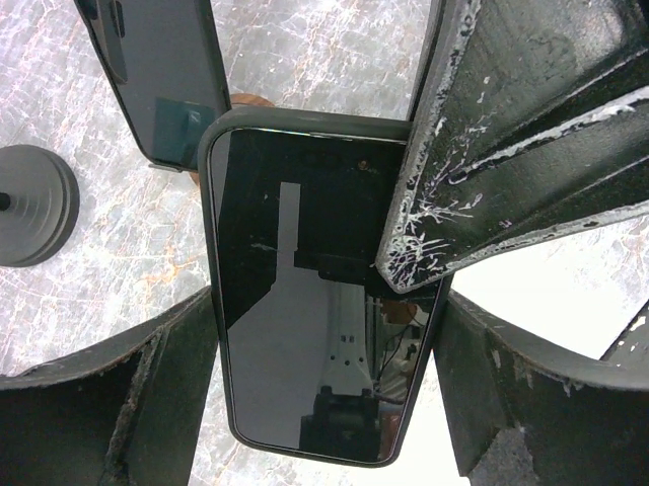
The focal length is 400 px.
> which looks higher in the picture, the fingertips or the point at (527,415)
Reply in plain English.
The fingertips are higher in the picture.
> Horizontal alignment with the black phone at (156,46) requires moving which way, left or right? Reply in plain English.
Left, no doubt.
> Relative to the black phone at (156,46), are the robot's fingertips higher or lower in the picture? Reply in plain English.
The robot's fingertips are lower in the picture.
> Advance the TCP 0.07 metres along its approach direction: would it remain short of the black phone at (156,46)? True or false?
True.
